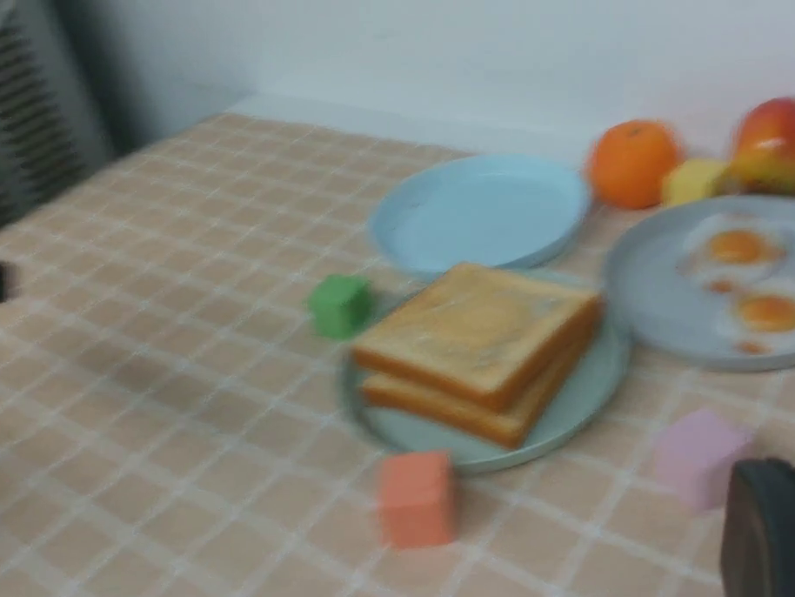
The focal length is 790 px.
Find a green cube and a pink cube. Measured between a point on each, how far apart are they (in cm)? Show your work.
Green cube: pixel (338, 298), depth ≈ 56.5 cm
Pink cube: pixel (702, 442), depth ≈ 40.6 cm
Difference across the image ≈ 22.9 cm
Depth difference = 56.5 - 40.6 = 15.9 cm
Total distance = √(difference across the image² + depth difference²) = √(22.9² + 15.9²) = 27.9 cm
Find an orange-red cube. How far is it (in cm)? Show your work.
Position in the image: (416, 472)
Edge pixels: (413, 452), (418, 547)
Apparent span = √((418 - 413)² + (547 - 452)²) = 95 px
Actual span ≈ 5.0 cm
Depth = focal length × actual span / apparent span = 790 × 5.0 / 95 = 41.6 cm
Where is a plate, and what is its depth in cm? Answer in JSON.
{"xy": [667, 310], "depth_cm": 54.3}
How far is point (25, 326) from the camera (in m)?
0.666
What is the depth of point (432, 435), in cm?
48.6
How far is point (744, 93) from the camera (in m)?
0.641
